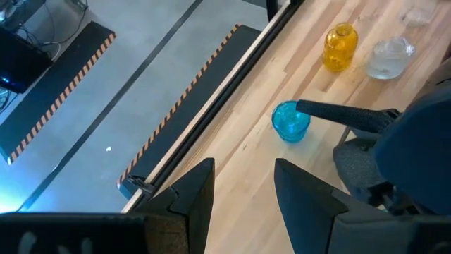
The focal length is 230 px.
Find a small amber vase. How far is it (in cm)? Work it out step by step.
Location: (342, 38)
Opposite edges: (334, 71), (345, 23)
Span in pixels = √((345 - 334)² + (71 - 23)²) = 49 px
Actual span ≈ 10.2 cm
Distance from the camera = focal length · actual span / span in pixels = 230 · 10.2 / 49 = 47.9 cm
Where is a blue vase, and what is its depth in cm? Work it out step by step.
Location: (290, 121)
Opposite edges: (277, 106), (303, 135)
Span in pixels = √((303 - 277)² + (135 - 106)²) = 39 px
Actual span ≈ 7.2 cm
Distance from the camera = focal length · actual span / span in pixels = 230 · 7.2 / 39 = 42.5 cm
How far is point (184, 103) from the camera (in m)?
1.644
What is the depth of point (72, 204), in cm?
165.4
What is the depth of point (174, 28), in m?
1.988
